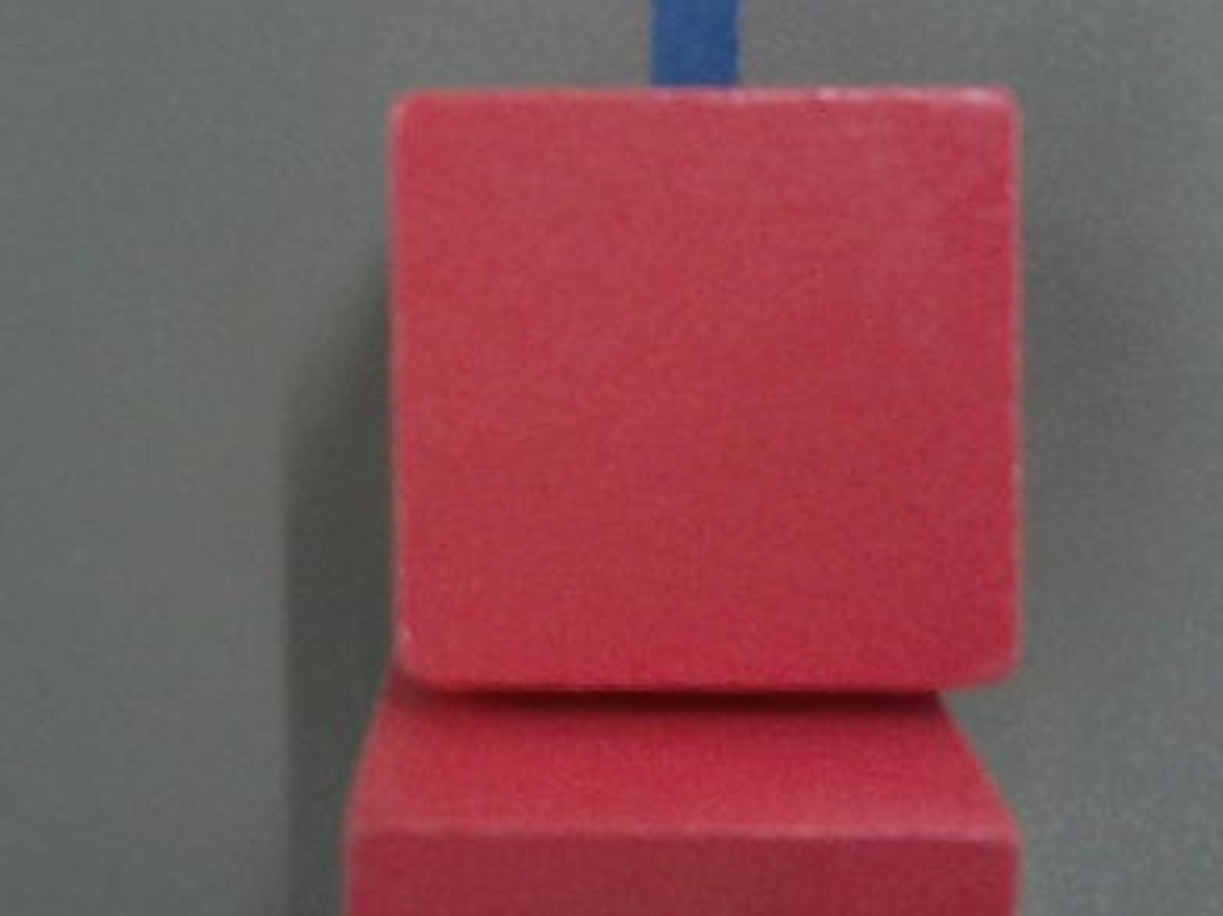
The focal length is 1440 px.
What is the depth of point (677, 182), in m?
0.119
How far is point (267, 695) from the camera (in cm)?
17.2
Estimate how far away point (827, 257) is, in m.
0.119
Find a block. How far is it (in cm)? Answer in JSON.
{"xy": [708, 320], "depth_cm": 11.9}
